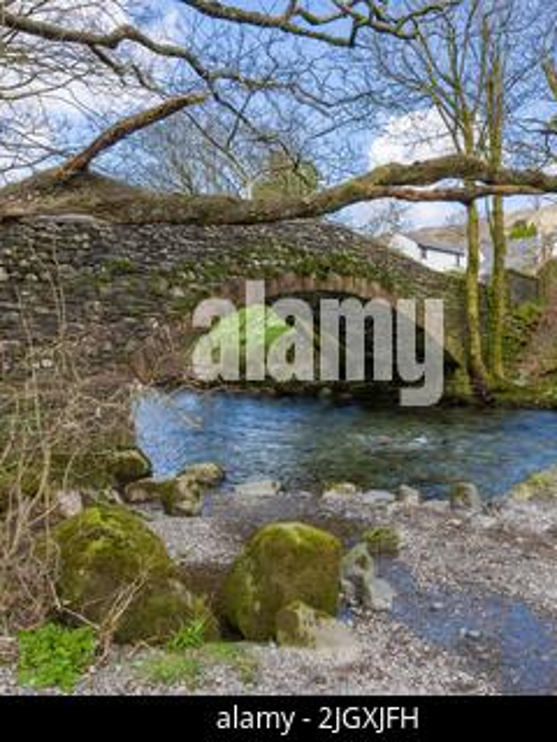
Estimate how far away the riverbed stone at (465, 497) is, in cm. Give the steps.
Endpoints: (449, 496), (480, 496)
True span ≈ 29.1 cm
Span in the image = 480 - 449 = 31 px
Focal length ≈ 580 px
Depth = focal length · true span / span in the image = 580 · 29.1 / 31 = 544.5 cm
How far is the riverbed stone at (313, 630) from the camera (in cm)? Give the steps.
Endpoints: (275, 617), (360, 655)
True span ≈ 42.2 cm
Span in the image = √((360 - 275)² + (655 - 617)²) = 93 px
Depth = focal length · true span / span in the image = 580 · 42.2 / 93 = 263.2 cm
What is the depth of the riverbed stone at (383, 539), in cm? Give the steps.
Endpoints: (362, 540), (400, 540)
True span ≈ 27.4 cm
Span in the image = 400 - 362 = 38 px
Depth = focal length · true span / span in the image = 580 · 27.4 / 38 = 418.2 cm
